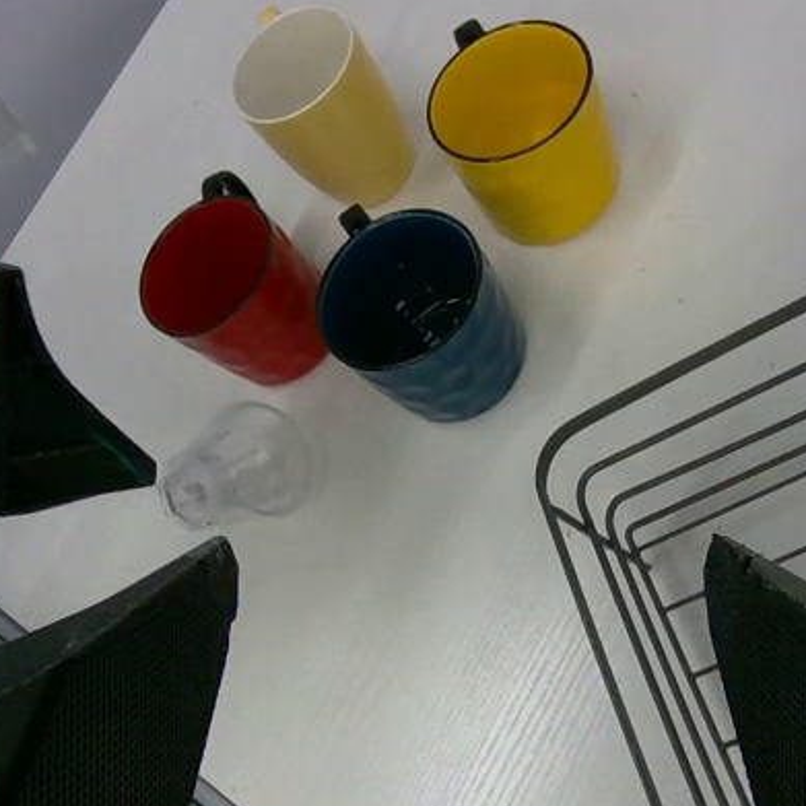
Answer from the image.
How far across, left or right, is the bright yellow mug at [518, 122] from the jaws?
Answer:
That's 1.1 inches to the right.
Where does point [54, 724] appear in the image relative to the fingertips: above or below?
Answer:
In the image, point [54, 724] is below the fingertips.
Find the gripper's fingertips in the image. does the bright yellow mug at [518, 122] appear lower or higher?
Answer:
The bright yellow mug at [518, 122] is higher in the image.
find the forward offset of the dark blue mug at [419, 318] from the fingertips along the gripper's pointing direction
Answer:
Close to 10.6 inches.
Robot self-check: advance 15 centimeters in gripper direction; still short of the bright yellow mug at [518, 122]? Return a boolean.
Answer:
True
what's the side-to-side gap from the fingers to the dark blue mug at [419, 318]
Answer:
1.1 inches to the left to line up with the dark blue mug at [419, 318].
